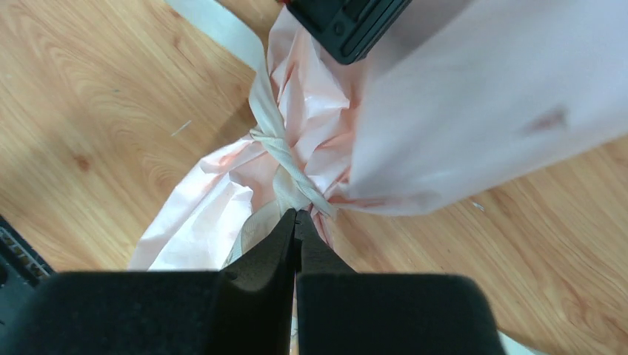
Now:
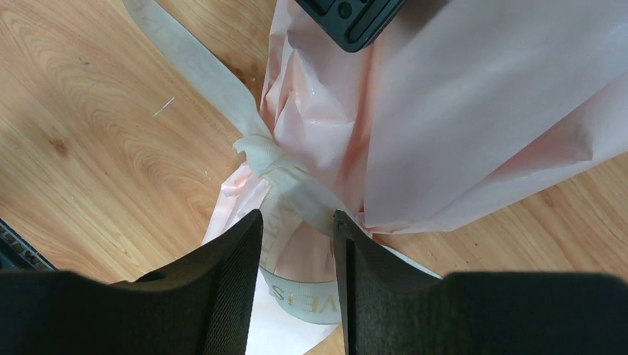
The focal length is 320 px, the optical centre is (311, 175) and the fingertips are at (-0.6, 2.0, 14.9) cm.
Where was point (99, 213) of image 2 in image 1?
[112, 224]
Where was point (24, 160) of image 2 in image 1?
[48, 175]
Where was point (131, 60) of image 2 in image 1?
[156, 89]
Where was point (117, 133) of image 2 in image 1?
[136, 151]
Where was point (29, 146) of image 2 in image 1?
[54, 162]
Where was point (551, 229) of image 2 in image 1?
[510, 237]
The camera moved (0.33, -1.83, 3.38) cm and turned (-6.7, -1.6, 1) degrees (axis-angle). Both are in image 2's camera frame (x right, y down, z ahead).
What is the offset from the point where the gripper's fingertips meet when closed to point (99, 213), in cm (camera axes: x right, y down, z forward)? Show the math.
Match in image 1: (112, 224)
Lens distortion: small
With the camera's turn undone = (112, 224) rotated by (6.7, 1.6, -1) degrees = (127, 189)
Shift in x = 127 − 99 = 28 px
Pixels from centre = 127 − 311 = -184 px
Depth = (focal length × move right − pixels from centre × move ahead) / shift = (320 × 0.33 − (-184) × 3.38) / 28 = (105.6 − (-621.92)) / 28 = 727.52 / 28 = 26.0 cm
Right of the camera ≈ -17.4 cm
Down from the camera ≈ 3.1 cm
Offset = (right, down, depth) − fingertips = (-17.4, 3.1, 26.0) − (-0.6, 2.0, 14.9) = (-16.8, 1.1, 11.1) cm
If I closed now, would that point be between the fingertips? no
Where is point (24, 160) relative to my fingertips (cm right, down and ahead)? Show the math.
Match in image 1: (48, 175)
Lens distortion: small
With the camera's turn undone = (48, 175) rotated by (6.7, 1.6, -1) degrees = (61, 142)
Shift in x = 61 − 24 = 37 px
Pixels from centre = 61 − 311 = -250 px
Depth = (focal length × move right − pixels from centre × move ahead) / shift = (320 × 0.33 − (-250) × 3.38) / 37 = (105.6 − (-845)) / 37 = 950.6 / 37 = 25.7 cm
Right of the camera ≈ -23.3 cm
Down from the camera ≈ -1.2 cm
Offset = (right, down, depth) − fingertips = (-23.3, -1.2, 25.7) − (-0.6, 2.0, 14.9) = (-22.7, -3.2, 10.8) cm
If I closed now, would that point be between the fingertips? no
